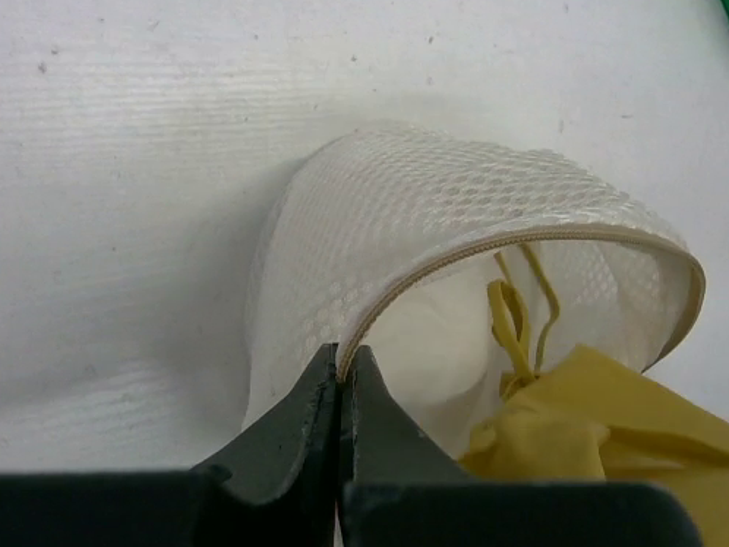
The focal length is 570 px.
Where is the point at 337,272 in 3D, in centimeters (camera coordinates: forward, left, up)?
(15.4, 0.7, 0.0)

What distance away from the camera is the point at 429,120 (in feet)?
0.880

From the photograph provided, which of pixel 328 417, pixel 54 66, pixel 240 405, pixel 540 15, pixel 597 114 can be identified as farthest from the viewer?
pixel 597 114

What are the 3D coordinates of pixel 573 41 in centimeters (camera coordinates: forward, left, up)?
(31.5, -11.9, 13.2)

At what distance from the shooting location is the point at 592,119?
1.086ft

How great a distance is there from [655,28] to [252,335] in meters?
0.322

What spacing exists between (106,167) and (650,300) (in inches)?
7.85

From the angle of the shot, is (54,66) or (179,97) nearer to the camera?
(54,66)

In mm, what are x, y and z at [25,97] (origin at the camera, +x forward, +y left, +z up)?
(183, 108, 56)

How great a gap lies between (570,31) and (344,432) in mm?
299

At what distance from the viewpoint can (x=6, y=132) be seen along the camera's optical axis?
18.1 centimetres

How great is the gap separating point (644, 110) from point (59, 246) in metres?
0.342

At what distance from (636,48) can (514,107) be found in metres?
0.117

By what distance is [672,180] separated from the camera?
383 mm

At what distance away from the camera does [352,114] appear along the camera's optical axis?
0.245m

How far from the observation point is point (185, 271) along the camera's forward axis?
21.6 centimetres

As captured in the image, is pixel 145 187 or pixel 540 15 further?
pixel 540 15

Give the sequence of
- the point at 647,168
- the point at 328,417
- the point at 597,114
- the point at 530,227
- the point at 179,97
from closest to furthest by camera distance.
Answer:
1. the point at 328,417
2. the point at 530,227
3. the point at 179,97
4. the point at 597,114
5. the point at 647,168

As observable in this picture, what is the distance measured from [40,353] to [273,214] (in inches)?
3.68

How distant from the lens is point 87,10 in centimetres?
18.9

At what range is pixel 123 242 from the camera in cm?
20.3

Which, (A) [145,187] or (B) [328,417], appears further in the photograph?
(A) [145,187]

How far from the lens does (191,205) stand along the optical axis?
0.702ft
